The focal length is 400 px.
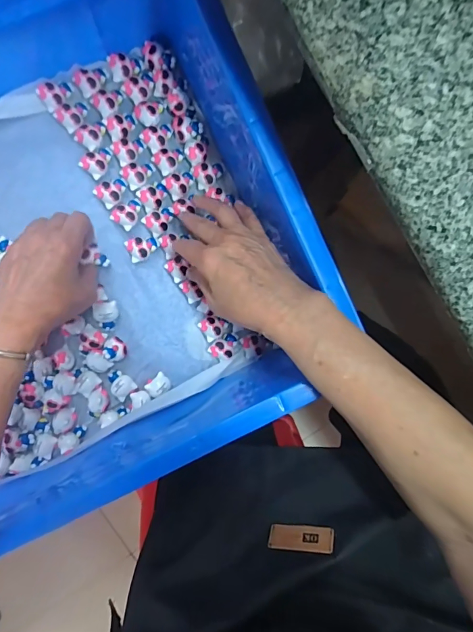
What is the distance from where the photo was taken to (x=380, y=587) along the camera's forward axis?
374mm

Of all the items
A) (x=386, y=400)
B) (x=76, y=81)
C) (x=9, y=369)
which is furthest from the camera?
(x=76, y=81)

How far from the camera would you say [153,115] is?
1.384 ft

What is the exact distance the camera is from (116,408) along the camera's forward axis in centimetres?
45.1

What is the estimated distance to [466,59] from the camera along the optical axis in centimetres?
22.0

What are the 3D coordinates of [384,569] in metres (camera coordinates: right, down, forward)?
(0.136, 0.232, 0.370)

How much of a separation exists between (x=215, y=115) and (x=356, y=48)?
0.24 meters

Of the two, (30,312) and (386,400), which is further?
(30,312)

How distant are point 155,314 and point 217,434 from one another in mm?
178

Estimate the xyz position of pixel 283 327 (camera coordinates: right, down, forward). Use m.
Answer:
(0.035, 0.008, 0.304)

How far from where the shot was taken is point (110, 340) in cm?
43.5

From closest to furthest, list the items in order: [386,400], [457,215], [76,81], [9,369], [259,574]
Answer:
[457,215], [386,400], [9,369], [259,574], [76,81]

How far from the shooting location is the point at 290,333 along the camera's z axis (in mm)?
302

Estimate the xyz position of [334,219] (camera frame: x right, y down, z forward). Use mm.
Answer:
(219, -216, 905)

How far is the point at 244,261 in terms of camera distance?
1.063ft

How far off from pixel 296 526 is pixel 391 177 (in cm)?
31.5

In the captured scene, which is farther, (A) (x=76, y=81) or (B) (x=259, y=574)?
(A) (x=76, y=81)

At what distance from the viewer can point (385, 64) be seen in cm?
21.6

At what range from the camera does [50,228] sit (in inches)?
14.50

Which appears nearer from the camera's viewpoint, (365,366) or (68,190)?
(365,366)

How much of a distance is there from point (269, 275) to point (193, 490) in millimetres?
269

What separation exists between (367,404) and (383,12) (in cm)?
23.2

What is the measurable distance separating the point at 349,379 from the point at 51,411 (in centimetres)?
32.5
